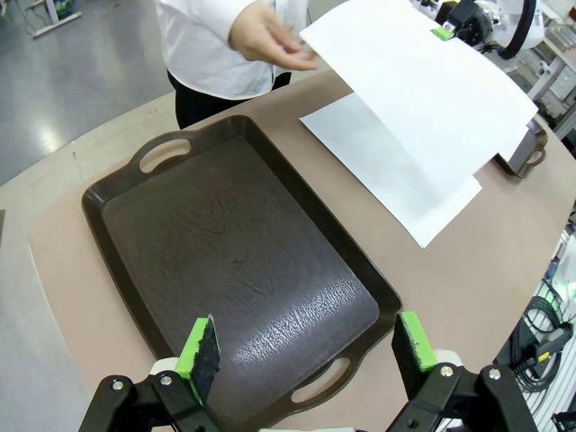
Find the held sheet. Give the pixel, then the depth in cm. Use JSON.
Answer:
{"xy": [424, 81], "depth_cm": 37.2}

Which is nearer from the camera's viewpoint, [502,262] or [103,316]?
[103,316]

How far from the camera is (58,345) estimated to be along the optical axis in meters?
1.07

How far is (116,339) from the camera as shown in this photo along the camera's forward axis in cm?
35.6

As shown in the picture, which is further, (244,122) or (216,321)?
(244,122)

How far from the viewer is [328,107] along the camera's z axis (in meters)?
0.57

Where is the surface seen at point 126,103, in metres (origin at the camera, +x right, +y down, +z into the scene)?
(-0.929, -0.680, 1.636)

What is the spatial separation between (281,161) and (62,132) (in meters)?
1.68

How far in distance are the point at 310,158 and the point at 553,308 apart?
726 millimetres

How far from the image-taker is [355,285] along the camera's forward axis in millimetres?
424

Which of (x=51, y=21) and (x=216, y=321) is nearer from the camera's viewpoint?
(x=216, y=321)

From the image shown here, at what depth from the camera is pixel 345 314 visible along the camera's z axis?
1.331 feet

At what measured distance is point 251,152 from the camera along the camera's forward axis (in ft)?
1.61

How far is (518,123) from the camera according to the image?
1.119 feet

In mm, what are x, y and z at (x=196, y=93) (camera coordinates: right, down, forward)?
(-215, -302, 709)

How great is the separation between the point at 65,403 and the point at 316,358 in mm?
1268

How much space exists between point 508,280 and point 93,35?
110.39 inches

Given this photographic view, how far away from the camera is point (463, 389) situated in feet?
0.28
